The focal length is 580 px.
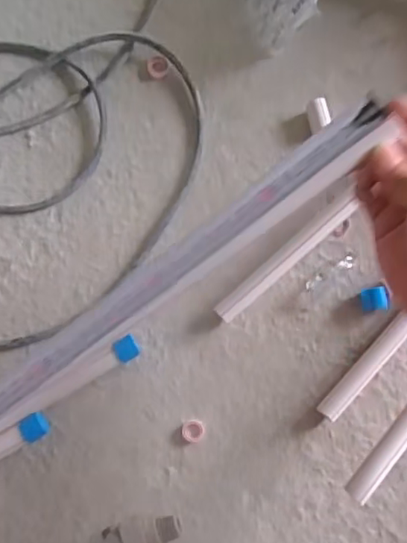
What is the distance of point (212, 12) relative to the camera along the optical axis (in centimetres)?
62.9

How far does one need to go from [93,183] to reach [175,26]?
0.18 meters

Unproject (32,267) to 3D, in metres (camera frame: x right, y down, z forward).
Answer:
(-0.169, 0.000, 0.589)

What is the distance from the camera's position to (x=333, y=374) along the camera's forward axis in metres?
0.56

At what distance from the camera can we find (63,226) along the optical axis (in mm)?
599

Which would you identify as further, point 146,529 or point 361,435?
point 361,435

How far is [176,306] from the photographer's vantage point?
1.886 ft

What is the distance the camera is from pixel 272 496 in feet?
1.76

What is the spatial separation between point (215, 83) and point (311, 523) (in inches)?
17.47

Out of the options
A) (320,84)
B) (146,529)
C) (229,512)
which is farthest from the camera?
(320,84)

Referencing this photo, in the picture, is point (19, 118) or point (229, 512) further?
point (19, 118)

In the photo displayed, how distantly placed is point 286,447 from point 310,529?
0.08 meters

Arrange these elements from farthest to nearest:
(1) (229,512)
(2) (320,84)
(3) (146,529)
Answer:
(2) (320,84), (1) (229,512), (3) (146,529)

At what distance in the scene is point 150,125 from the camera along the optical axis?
2.022 feet

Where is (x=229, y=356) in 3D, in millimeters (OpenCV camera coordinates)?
(27, 86, 564)

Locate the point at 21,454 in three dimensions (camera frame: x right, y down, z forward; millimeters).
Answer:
(-175, 180, 554)

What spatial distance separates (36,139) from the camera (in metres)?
0.62

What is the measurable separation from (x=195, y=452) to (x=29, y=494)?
0.543 feet

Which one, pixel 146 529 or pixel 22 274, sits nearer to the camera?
pixel 146 529

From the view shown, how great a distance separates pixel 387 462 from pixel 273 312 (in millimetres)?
185

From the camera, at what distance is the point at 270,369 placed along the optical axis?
0.56 m

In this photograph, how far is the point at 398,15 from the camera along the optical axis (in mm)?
619

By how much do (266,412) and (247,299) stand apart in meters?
0.11
